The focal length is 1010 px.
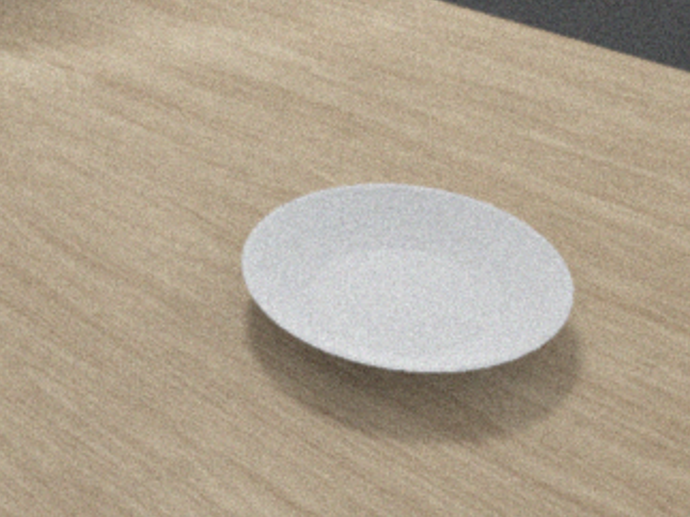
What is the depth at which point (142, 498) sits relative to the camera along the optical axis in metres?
0.403

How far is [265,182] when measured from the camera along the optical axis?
624 mm

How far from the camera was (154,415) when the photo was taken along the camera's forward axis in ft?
1.457

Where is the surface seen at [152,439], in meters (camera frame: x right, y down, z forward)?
(-0.083, 0.078, 0.432)

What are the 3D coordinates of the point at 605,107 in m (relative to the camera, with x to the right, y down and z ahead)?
(0.186, -0.108, 0.749)

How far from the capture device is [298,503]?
16.13 inches

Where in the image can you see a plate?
(406, 278)

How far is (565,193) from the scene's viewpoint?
25.20 inches

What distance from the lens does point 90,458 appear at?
0.419 metres

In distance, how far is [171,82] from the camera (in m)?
0.737

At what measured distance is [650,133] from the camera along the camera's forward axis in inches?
28.29
